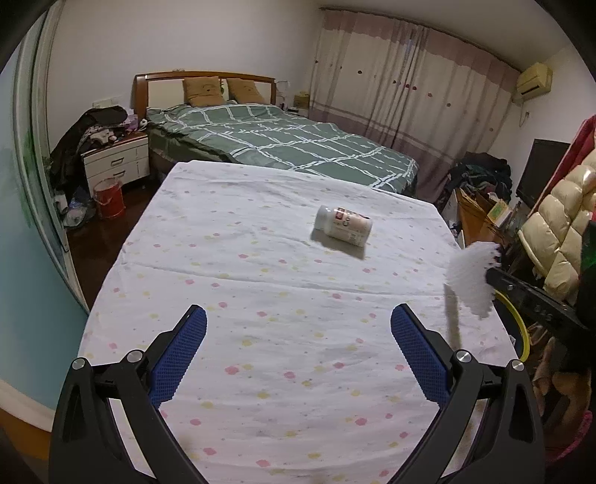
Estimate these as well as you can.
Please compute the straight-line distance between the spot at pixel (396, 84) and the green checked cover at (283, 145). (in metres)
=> 2.26
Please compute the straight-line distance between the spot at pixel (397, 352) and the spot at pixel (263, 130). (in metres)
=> 1.74
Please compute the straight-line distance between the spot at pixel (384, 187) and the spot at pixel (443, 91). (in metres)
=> 2.37
